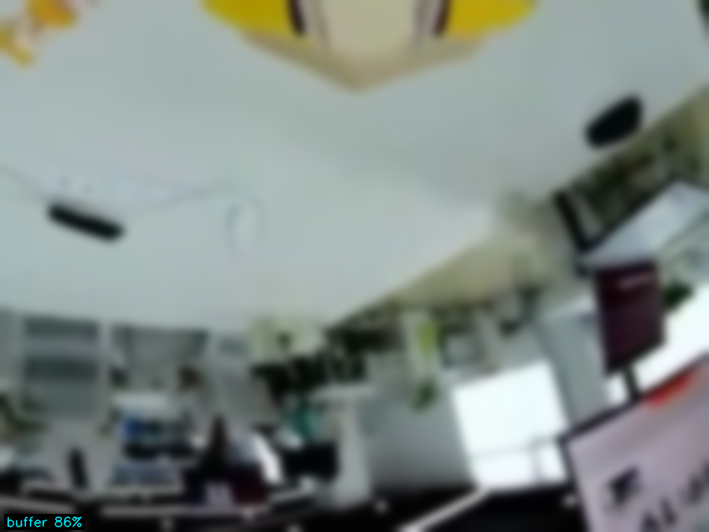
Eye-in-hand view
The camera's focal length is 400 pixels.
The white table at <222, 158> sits 41 cm from the camera.
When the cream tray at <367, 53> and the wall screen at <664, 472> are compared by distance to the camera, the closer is the cream tray.
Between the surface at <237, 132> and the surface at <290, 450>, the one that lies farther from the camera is the surface at <290, 450>.
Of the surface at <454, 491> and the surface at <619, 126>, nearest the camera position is the surface at <619, 126>.
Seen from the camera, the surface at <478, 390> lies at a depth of 503 cm.
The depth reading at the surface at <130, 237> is 52 cm.
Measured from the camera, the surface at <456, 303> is 445 cm away.
